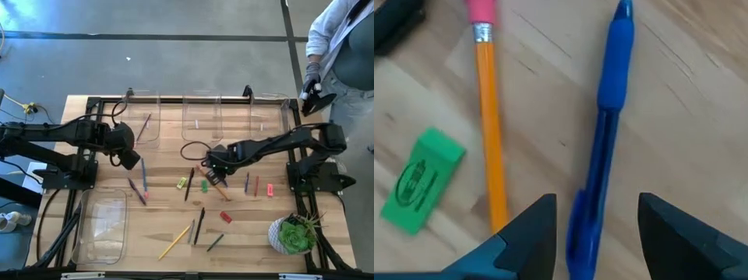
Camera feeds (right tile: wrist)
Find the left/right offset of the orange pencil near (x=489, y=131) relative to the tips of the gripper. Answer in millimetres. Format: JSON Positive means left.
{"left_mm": 47}
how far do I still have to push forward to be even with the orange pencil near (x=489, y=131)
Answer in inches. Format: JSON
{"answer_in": 1.4}
